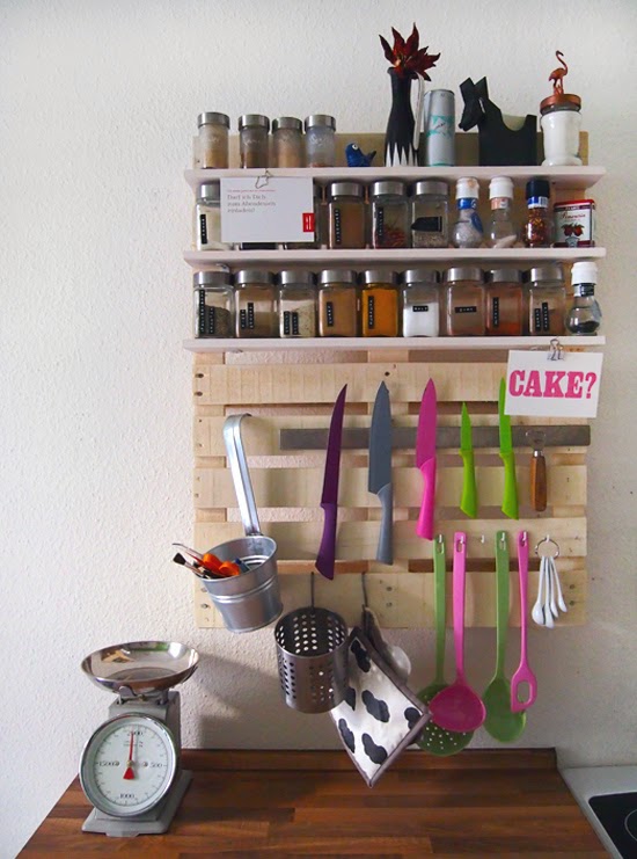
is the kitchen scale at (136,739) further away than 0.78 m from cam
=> Yes
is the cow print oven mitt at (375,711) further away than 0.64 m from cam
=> Yes
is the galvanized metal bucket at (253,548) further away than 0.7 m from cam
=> Yes
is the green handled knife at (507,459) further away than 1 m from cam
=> Yes
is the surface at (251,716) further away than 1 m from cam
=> Yes
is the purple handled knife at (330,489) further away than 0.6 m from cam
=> Yes
